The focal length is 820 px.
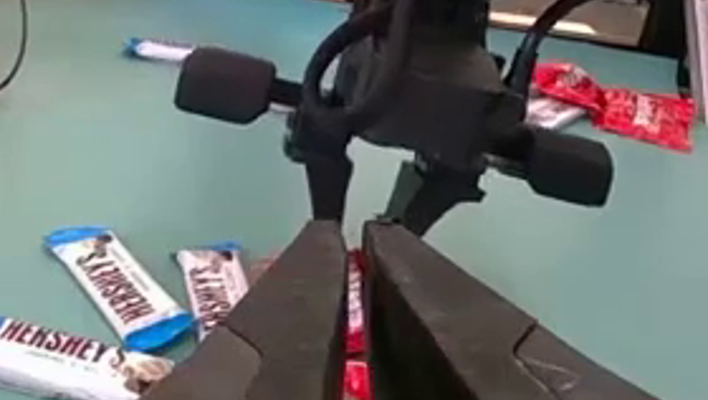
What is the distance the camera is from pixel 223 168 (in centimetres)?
47.6

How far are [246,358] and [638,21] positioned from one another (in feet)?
2.95

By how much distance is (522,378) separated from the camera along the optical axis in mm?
67

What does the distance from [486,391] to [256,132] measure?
1.541 ft

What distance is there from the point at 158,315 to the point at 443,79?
0.15 meters

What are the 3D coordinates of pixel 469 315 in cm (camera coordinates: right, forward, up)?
(1.0, 7.9, -1.0)

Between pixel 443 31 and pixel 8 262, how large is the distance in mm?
220

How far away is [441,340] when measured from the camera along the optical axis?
0.241 ft

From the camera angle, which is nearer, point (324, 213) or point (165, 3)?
point (324, 213)

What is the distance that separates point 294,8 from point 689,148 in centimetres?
35.9

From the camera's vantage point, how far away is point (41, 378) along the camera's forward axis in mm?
298

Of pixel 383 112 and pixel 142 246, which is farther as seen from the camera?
pixel 142 246

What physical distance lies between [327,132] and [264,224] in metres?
0.12

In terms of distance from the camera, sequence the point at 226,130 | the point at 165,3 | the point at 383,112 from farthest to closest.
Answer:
the point at 165,3 → the point at 226,130 → the point at 383,112

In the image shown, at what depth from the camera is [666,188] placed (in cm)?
57.0

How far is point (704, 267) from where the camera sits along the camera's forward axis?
1.588ft

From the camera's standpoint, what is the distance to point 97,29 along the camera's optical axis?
633 mm

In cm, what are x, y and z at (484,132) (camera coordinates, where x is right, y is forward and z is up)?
(4.7, 30.6, 2.5)

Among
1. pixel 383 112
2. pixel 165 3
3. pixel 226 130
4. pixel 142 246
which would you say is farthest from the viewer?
pixel 165 3

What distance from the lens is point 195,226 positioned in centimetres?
41.8

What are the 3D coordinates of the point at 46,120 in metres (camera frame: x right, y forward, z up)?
(-0.190, 0.487, 0.049)

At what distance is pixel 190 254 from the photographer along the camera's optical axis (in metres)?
0.38
